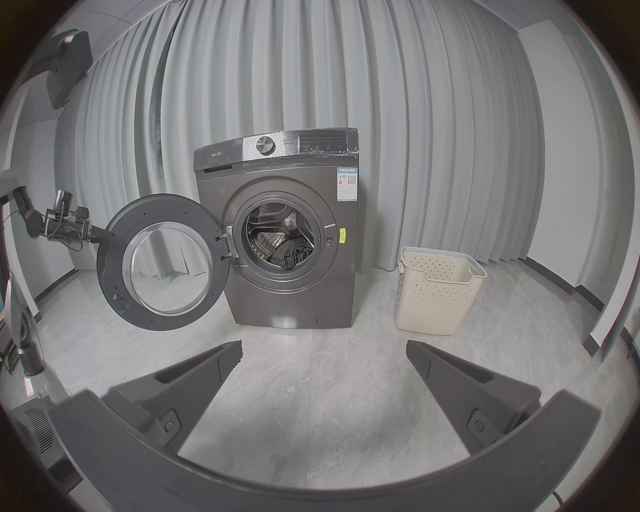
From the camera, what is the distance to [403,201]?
1105mm

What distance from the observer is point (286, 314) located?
30.34 inches

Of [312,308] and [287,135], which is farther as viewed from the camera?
[312,308]

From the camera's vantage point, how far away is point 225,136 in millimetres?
943

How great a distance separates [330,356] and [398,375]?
0.956ft

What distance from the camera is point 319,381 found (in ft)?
1.872

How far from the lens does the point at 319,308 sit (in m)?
0.747

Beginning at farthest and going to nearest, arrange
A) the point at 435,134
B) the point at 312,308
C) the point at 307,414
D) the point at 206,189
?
1. the point at 435,134
2. the point at 312,308
3. the point at 206,189
4. the point at 307,414

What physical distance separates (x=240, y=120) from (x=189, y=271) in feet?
4.049

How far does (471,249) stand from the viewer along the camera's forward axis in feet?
4.045

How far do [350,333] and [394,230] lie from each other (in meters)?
0.787

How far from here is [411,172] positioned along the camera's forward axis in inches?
40.55

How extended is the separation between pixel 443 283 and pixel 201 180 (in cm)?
101.9

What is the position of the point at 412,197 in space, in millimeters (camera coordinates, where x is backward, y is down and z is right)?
(-1096, -407, 647)

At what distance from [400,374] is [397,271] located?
0.861 metres

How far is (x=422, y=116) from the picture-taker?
831 millimetres

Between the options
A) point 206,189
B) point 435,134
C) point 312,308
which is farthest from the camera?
point 435,134

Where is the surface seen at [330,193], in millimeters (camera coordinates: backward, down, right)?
(-551, -206, 32)

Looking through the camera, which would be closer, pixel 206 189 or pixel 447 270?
pixel 206 189

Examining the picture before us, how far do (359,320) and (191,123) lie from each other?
5.466 feet

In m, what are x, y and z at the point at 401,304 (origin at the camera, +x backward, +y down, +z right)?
(-0.726, 0.221, 0.365)

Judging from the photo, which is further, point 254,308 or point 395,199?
point 395,199

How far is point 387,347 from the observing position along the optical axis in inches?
27.24
